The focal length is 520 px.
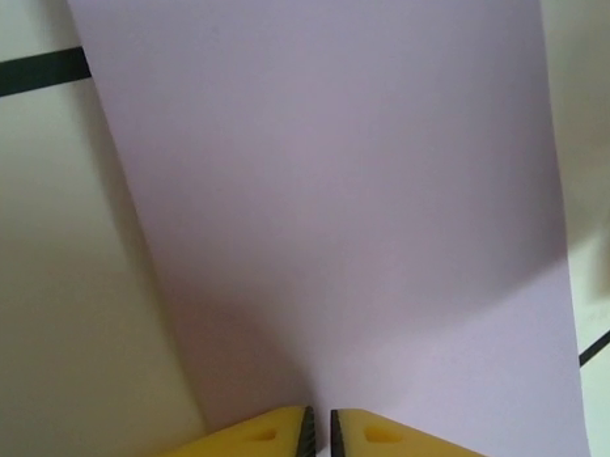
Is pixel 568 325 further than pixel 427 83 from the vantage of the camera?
Yes

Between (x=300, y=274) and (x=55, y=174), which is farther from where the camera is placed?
(x=300, y=274)

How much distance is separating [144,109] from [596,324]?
13.2 centimetres

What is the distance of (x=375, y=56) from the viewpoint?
93mm

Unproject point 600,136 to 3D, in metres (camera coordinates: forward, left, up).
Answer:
(0.133, -0.077, 0.024)

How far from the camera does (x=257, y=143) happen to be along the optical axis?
0.083m

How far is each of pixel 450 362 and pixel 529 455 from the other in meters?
0.045

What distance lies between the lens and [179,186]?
0.077m

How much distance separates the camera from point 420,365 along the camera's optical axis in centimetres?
10.8

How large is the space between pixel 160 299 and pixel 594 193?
0.115 meters

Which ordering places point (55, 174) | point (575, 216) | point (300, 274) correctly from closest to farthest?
point (55, 174)
point (300, 274)
point (575, 216)

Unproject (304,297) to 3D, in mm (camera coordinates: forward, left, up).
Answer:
(91, 0, -12)

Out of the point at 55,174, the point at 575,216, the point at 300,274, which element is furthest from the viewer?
the point at 575,216

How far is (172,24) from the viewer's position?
0.074 m

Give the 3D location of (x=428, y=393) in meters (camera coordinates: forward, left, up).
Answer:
(0.110, -0.027, -0.036)

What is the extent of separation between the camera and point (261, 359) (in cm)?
8.8

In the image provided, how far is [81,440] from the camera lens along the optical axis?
0.074m

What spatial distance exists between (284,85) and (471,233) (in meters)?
0.054

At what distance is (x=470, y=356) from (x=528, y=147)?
0.050m

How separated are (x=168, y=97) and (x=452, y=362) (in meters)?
0.080

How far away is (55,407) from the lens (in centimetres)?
7.1

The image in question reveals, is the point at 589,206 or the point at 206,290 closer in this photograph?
the point at 206,290

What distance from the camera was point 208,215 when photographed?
0.263 ft
